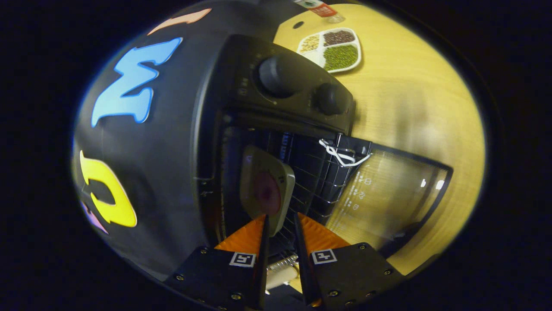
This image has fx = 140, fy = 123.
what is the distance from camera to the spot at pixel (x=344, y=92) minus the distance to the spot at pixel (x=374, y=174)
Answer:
Looks like -3.7 cm.
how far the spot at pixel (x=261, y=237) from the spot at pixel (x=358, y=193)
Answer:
About 15.0 cm.
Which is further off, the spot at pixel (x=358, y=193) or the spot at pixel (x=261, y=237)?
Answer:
It would be the spot at pixel (x=358, y=193).
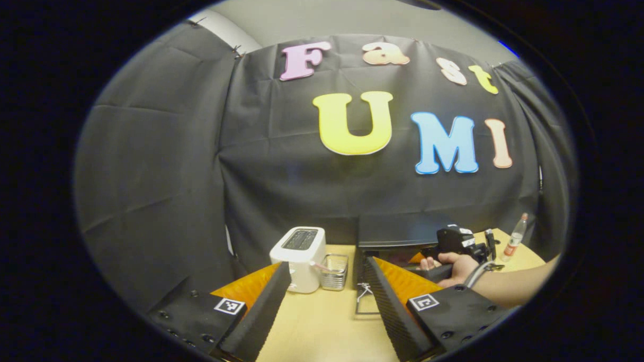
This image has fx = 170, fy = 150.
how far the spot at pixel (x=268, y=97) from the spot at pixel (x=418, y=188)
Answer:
About 87.3 cm.
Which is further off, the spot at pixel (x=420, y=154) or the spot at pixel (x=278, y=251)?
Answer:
It would be the spot at pixel (x=420, y=154).
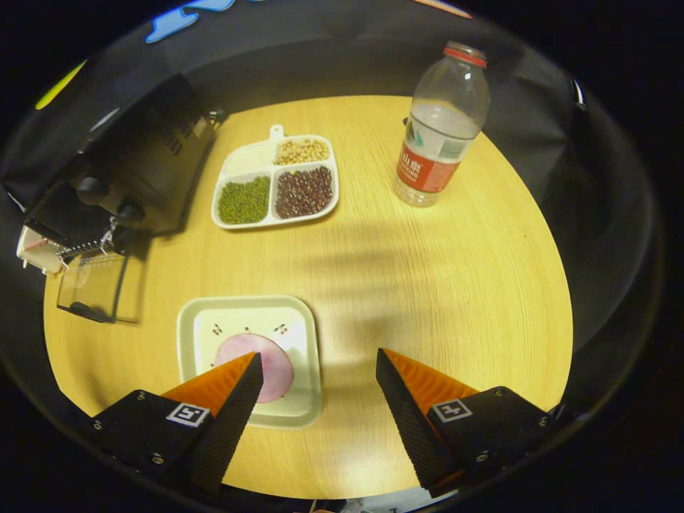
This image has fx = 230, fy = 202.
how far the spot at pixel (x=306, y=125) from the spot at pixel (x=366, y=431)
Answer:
About 47.9 cm.
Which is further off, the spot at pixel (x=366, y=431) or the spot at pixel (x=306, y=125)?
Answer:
It would be the spot at pixel (x=306, y=125).
